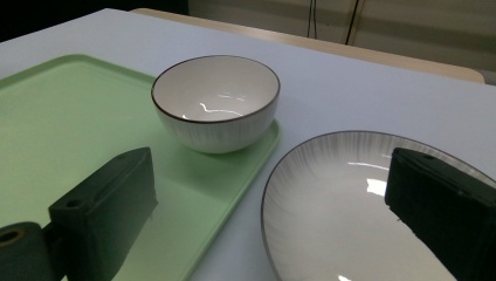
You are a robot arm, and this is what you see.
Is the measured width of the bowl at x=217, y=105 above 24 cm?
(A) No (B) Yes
A
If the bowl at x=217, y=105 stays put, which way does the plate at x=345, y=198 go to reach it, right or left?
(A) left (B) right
A
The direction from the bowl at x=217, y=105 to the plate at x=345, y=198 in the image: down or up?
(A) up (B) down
B
